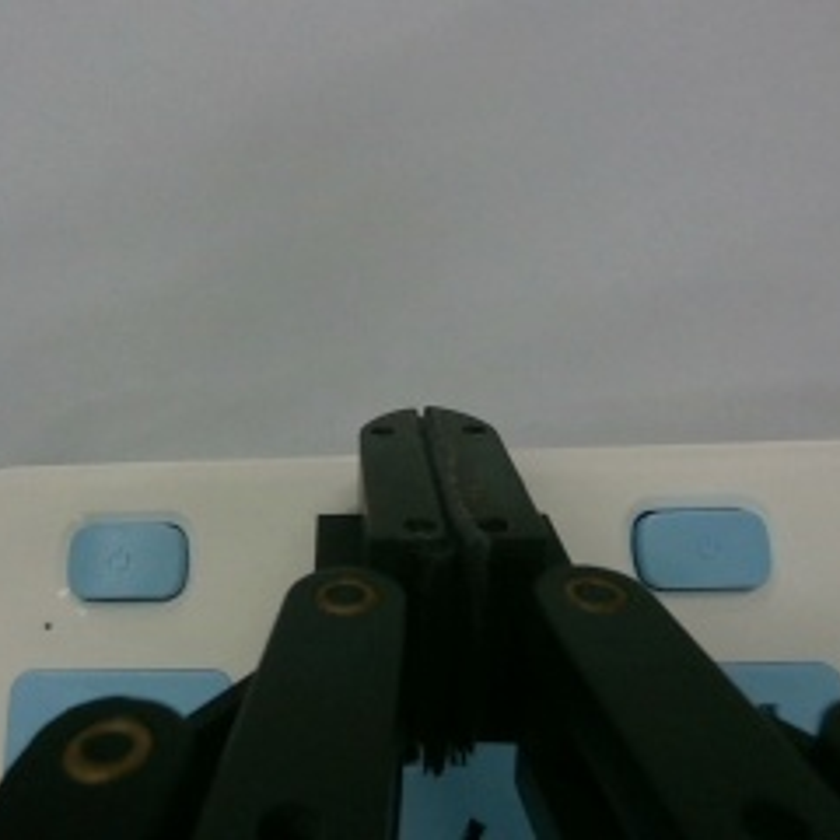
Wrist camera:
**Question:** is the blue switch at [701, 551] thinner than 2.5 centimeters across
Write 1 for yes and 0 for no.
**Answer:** 1

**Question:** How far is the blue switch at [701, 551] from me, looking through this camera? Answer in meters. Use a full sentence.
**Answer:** The blue switch at [701, 551] sits 0.110 meters from the camera.

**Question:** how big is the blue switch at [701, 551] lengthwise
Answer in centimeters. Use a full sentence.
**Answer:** At full length, the blue switch at [701, 551] measures close to 1.9 centimeters.

